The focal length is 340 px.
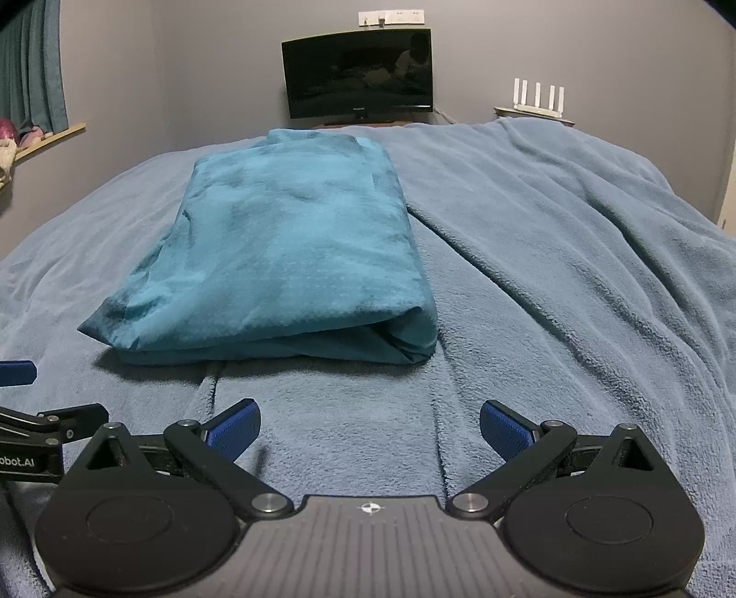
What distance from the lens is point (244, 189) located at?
0.288m

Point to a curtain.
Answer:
(32, 69)

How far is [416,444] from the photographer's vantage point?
0.176 meters

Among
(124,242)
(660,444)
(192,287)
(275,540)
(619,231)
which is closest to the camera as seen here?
(275,540)

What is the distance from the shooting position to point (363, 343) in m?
0.214

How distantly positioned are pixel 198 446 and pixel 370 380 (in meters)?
0.146

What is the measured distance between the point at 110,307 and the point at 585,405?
0.334 m

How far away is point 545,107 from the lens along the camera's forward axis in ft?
4.348

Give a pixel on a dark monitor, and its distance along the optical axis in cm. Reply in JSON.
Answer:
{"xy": [359, 74], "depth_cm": 133.4}

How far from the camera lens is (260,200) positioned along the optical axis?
10.21 inches

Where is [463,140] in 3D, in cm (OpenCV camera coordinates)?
(19.4, -40.2, 66.9)

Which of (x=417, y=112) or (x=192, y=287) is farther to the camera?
(x=417, y=112)

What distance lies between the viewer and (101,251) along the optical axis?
0.388 meters

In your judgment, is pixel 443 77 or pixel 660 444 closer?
pixel 660 444

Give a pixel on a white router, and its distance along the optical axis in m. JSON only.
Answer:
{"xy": [538, 94], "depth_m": 1.294}

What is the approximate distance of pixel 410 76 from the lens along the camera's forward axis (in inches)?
51.43

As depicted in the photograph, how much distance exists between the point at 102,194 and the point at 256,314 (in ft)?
3.117

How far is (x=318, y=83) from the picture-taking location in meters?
1.386

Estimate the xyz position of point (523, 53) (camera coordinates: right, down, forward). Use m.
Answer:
(0.723, -1.314, 1.188)

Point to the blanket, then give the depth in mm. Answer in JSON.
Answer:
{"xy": [574, 257], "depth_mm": 283}

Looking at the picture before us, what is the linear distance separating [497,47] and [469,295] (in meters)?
1.704

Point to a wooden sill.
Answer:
(51, 140)
